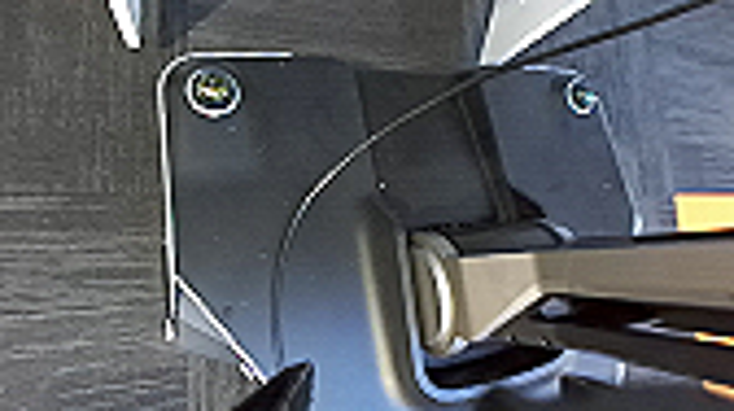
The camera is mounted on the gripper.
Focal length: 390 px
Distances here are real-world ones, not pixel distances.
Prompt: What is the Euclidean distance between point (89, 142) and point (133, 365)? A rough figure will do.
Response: 354 mm

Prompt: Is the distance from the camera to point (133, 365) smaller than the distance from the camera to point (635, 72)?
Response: yep

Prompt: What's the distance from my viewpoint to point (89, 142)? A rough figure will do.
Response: 612 mm

